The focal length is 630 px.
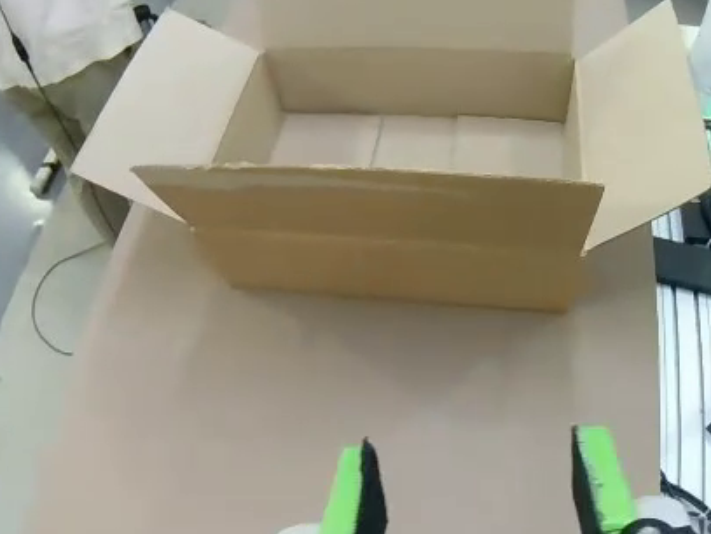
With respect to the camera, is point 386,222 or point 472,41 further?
point 472,41

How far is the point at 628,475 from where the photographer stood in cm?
48.8

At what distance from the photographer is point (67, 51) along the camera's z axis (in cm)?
106.2

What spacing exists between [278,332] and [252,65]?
30.0 centimetres

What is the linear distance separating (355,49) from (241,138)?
15.8 cm

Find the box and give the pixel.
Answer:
(413,154)

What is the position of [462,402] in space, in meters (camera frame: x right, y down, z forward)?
(0.094, 0.121, 0.552)

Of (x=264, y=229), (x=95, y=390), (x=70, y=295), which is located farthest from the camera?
(x=70, y=295)

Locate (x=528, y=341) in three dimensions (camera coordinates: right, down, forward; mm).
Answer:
(160, 69, 572)

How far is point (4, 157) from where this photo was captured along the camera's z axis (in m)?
2.272

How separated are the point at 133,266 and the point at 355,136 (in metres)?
0.298

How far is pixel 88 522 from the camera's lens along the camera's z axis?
21.58 inches

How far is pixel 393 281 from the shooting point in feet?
1.901

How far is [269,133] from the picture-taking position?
741mm

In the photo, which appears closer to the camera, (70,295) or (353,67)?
(353,67)

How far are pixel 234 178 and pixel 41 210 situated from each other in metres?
1.930

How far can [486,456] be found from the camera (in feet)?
1.717

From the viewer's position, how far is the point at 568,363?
1.813 ft
